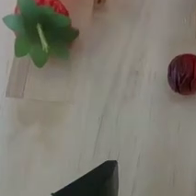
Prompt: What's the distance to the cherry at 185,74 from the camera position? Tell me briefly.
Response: Seen from the camera, the cherry at 185,74 lies at a depth of 15.2 centimetres.

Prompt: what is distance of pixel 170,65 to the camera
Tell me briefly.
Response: Along the camera's viewing axis, pixel 170,65 is 15.8 centimetres out.

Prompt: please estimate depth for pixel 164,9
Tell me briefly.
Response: Pixel 164,9 lies at roughly 18.1 centimetres from the camera.

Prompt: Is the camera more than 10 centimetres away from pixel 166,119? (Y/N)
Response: Y

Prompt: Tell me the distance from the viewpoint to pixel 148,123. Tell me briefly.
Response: The depth of pixel 148,123 is 16.5 centimetres.

